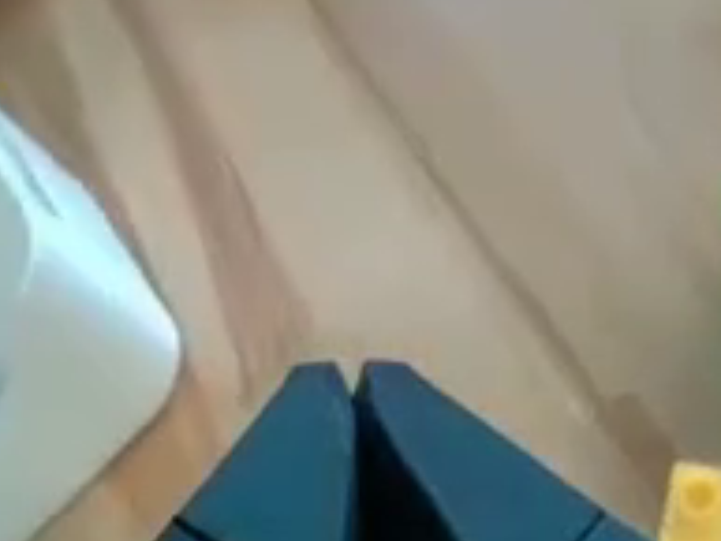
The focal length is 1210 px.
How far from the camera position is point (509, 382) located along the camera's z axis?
0.333 m

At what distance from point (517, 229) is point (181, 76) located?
0.161m

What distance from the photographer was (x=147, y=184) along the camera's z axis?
43.6 cm

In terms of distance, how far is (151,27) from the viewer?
472 millimetres

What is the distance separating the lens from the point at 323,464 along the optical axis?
0.084m

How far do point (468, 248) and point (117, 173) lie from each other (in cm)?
15.4

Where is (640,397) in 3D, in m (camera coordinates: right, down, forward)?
(0.069, 0.031, 0.313)

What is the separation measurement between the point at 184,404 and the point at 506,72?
0.144 metres

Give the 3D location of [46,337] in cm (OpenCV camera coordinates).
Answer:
(-9.4, 2.0, 35.8)

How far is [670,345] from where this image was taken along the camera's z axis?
0.315m

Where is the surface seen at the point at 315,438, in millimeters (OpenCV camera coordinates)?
(-3, 12, 89)

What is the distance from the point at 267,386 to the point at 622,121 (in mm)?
130

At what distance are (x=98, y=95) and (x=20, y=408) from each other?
15.3 centimetres

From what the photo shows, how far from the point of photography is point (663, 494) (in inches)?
11.83

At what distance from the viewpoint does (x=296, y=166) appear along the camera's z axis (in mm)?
404

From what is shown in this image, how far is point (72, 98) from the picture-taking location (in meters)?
0.479

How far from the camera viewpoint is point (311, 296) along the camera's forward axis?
37.8 centimetres
